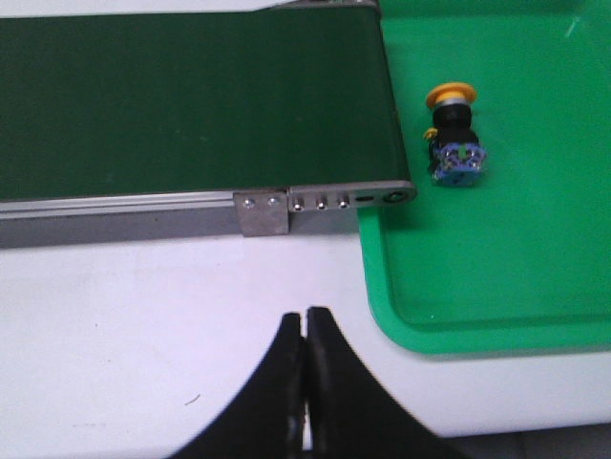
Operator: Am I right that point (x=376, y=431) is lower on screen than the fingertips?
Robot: Yes
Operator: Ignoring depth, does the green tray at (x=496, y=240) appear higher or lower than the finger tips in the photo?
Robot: Higher
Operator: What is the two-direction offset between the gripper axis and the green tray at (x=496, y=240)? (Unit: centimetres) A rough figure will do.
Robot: Right 14 cm, down 7 cm
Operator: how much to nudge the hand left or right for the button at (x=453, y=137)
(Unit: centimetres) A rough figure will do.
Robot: Right 11 cm
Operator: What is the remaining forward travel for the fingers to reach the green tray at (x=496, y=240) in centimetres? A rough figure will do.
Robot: Roughly 22 cm
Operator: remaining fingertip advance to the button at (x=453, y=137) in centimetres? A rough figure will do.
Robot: Roughly 25 cm
